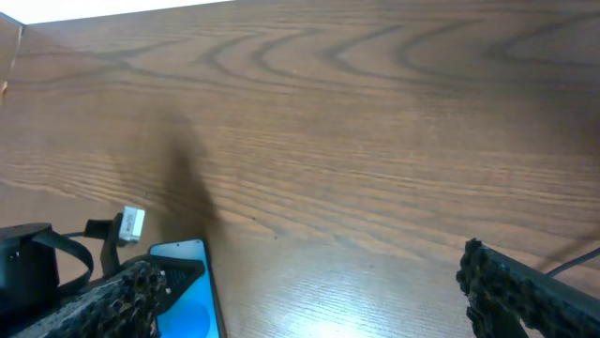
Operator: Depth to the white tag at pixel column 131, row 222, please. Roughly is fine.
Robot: Maybe 36 cm.
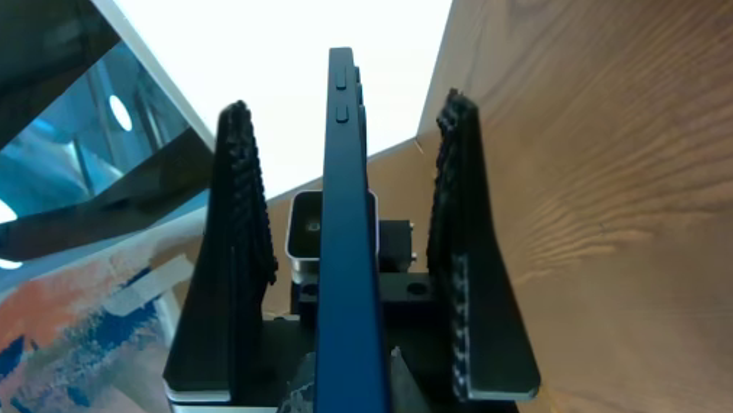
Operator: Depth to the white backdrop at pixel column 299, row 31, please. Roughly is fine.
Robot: Maybe 52 cm.
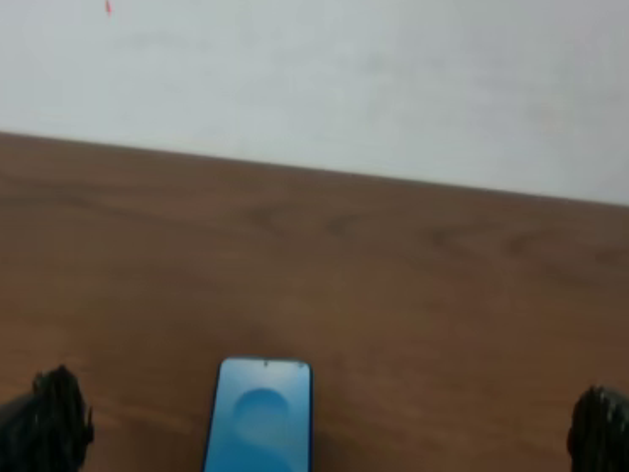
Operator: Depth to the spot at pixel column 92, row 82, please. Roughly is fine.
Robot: Maybe 61 cm.
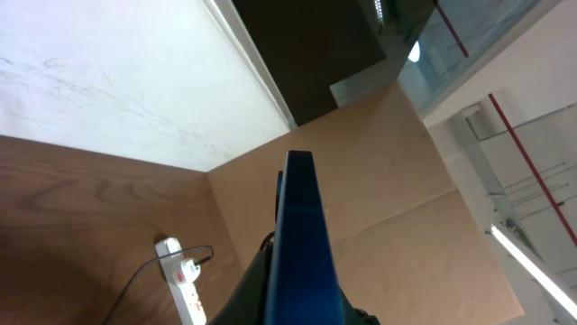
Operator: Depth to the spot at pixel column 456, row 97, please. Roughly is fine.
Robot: Maybe 224 cm.
